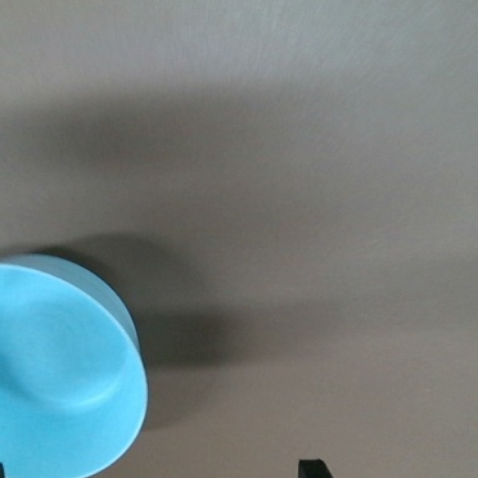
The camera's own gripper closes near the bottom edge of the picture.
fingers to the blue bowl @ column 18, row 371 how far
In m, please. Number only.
0.145
